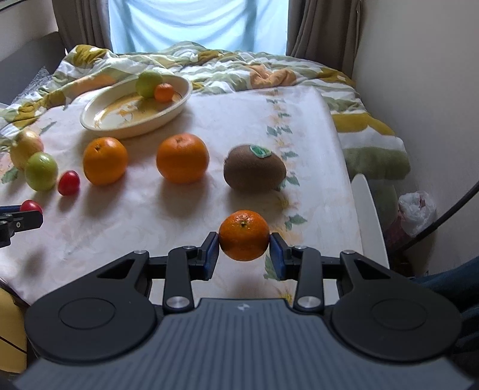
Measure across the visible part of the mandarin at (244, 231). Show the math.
True size ≈ 3.3 cm
Opposite edges: (244, 210), (244, 261)
Apparent size = 261 − 210 = 51 px
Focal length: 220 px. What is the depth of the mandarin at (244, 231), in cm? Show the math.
Depth = focal length × true size / apparent size = 220 × 3.3 / 51 = 14.2 cm
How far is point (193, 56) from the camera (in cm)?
100.7
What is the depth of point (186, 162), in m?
0.211
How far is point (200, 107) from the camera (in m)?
0.344
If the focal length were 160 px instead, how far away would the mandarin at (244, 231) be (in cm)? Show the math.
Depth = focal length × true size / apparent size = 160 × 3.3 / 51 = 10.4 cm
